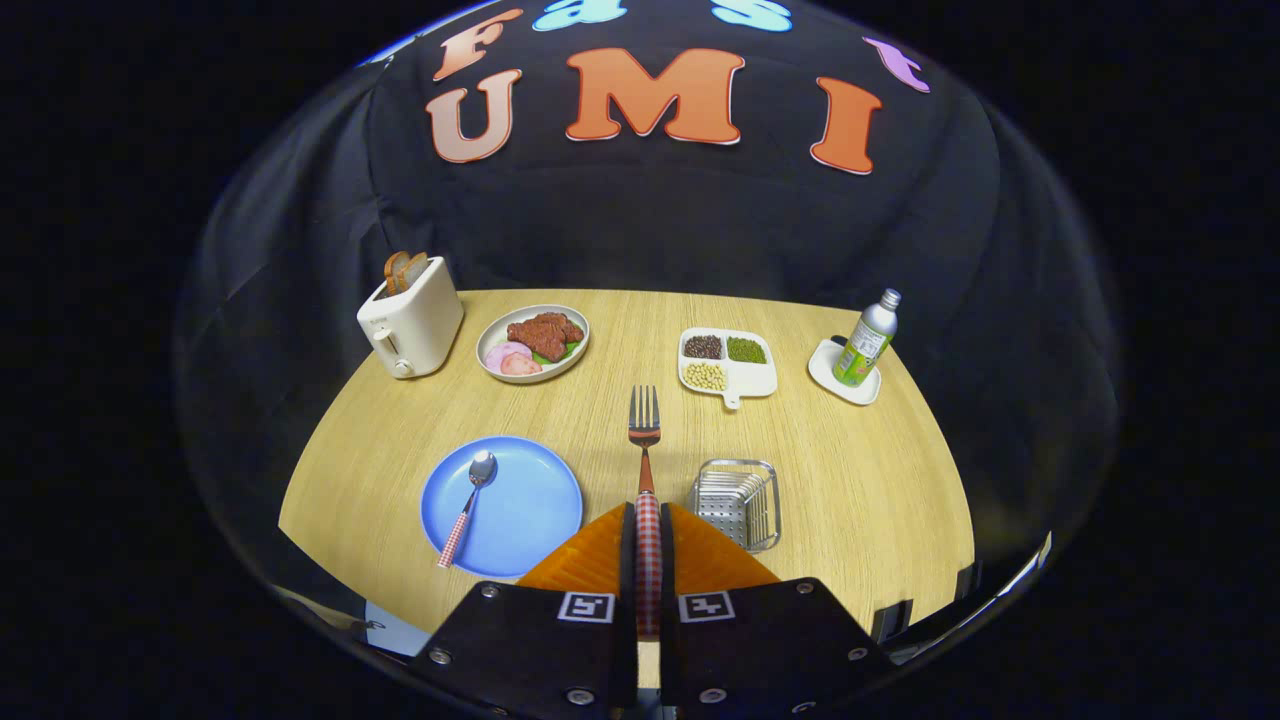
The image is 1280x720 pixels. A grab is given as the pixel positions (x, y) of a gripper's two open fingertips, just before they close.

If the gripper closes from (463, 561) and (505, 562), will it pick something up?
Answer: No

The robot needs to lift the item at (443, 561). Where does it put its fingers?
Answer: [[441, 536], [487, 531]]

